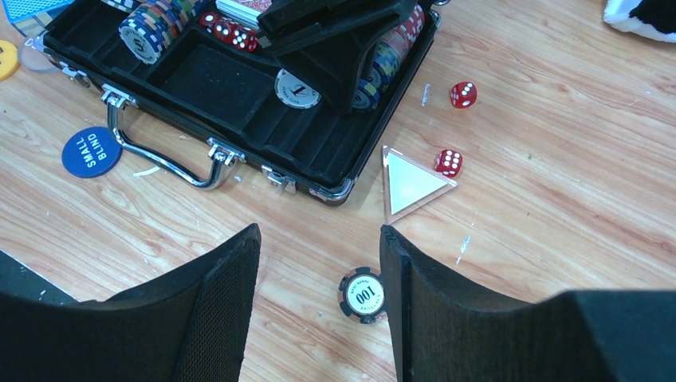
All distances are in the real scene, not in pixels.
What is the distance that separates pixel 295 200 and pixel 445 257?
0.417 feet

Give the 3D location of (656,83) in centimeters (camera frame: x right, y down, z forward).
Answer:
(31.6, -10.3, 33.4)

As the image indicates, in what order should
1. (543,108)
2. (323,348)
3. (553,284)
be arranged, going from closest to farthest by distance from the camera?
(323,348) → (553,284) → (543,108)

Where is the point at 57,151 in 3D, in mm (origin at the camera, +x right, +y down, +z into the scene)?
(-236, -32, 289)

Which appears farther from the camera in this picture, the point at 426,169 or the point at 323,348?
the point at 426,169

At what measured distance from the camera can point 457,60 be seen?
13.26 inches

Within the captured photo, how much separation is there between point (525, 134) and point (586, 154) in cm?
5.5

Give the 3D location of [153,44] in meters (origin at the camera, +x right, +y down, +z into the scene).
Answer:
(-0.154, -0.122, 0.287)

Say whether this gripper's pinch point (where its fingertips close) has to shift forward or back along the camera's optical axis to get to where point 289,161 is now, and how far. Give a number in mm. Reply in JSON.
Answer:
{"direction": "forward", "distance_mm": 97}

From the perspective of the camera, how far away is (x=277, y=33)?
0.710 feet

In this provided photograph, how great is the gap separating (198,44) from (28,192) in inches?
7.46

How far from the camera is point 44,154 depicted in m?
0.287

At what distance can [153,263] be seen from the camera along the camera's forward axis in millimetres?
258

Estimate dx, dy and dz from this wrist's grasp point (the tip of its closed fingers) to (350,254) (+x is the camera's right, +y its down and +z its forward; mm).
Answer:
(18, 31, 116)

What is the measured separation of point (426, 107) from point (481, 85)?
62mm

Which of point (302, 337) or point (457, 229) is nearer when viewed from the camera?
point (302, 337)

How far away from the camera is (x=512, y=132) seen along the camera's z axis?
0.309 metres

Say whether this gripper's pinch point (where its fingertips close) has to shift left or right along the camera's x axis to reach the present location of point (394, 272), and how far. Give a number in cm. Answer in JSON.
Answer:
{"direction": "right", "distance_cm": 2.5}

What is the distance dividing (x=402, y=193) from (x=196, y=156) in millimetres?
175

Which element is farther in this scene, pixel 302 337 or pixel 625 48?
pixel 625 48

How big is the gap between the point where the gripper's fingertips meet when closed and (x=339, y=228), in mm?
125

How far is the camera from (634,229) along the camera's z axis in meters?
0.280

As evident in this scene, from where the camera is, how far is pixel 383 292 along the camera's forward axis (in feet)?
0.819

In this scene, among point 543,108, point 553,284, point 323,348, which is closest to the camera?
point 323,348

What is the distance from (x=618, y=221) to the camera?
282 millimetres

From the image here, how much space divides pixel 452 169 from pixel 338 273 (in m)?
0.123

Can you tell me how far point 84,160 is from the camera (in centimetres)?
28.3
